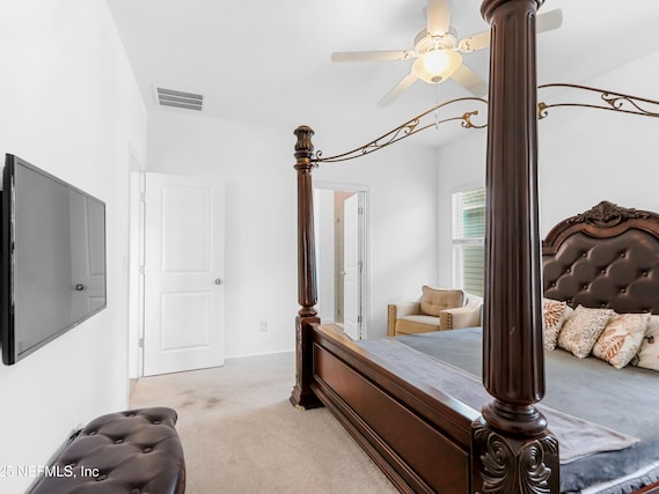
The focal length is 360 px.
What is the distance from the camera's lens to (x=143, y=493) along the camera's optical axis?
3.71ft

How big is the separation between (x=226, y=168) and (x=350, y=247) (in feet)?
6.61

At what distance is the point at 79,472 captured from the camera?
47.7 inches

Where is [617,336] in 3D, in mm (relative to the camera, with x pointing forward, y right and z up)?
(2045, 1692, -523)

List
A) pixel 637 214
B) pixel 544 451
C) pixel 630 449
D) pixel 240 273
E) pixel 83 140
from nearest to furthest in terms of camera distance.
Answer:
pixel 544 451 < pixel 630 449 < pixel 83 140 < pixel 637 214 < pixel 240 273

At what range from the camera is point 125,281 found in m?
2.75

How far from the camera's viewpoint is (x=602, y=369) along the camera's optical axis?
6.37ft

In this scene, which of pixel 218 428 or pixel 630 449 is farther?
pixel 218 428

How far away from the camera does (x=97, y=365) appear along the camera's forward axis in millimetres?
2032

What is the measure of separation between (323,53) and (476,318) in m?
2.90

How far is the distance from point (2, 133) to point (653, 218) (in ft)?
11.2

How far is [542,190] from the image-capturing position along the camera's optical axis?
3402mm

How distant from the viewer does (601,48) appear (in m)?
2.52

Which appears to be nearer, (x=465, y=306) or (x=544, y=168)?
(x=544, y=168)

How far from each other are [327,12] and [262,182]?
2219 mm

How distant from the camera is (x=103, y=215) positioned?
6.35ft

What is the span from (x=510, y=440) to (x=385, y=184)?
160 inches

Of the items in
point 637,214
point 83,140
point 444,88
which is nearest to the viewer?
point 83,140

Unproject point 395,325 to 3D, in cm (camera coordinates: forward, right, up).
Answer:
(423, 79, -94)

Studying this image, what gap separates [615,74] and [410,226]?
8.68 ft

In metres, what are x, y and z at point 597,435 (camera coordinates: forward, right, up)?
(1.20, 0.92, -0.65)

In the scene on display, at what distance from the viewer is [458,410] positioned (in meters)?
1.27
